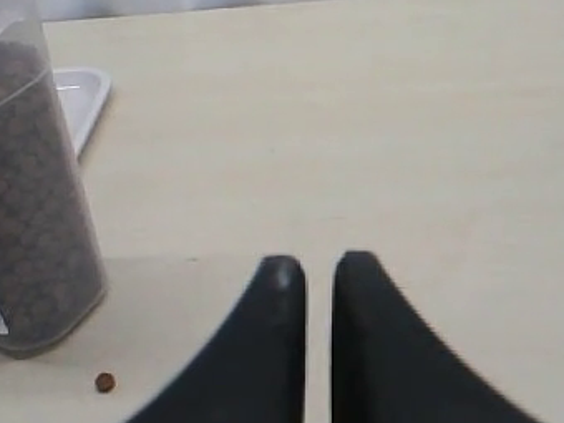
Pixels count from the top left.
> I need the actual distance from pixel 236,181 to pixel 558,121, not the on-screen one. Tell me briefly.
My estimate is 0.203 meters.
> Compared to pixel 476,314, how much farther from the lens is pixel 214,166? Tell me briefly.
Depth difference is 0.118 meters.
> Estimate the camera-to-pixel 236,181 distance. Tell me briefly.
0.488 meters or so.
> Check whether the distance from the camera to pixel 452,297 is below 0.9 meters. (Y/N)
Y
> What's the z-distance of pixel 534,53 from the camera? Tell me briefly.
About 0.576 meters.
